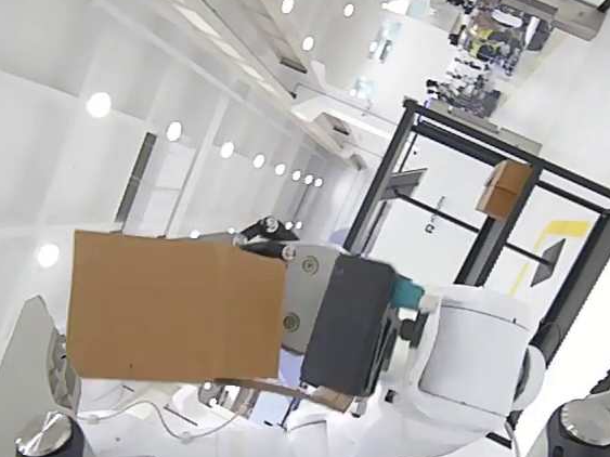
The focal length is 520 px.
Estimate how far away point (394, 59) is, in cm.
532.1
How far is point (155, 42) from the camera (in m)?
4.42
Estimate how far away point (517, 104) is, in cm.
484.0
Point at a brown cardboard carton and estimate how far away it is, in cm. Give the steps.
Location: (156, 307)
Edge pixels: (70, 303), (282, 320)
Size in pixels = √((282 - 70)² + (320 - 303)²) = 213 px
True size ≈ 11.2 cm
Depth = focal length × true size / size in pixels = 520 × 11.2 / 213 = 27.3 cm
